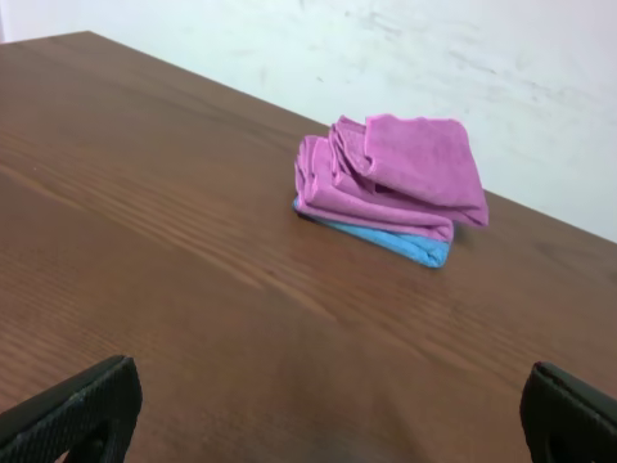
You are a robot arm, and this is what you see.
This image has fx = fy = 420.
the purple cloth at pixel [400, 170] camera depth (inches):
14
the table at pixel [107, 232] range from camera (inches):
13
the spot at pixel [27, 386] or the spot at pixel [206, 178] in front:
spot at pixel [27, 386]
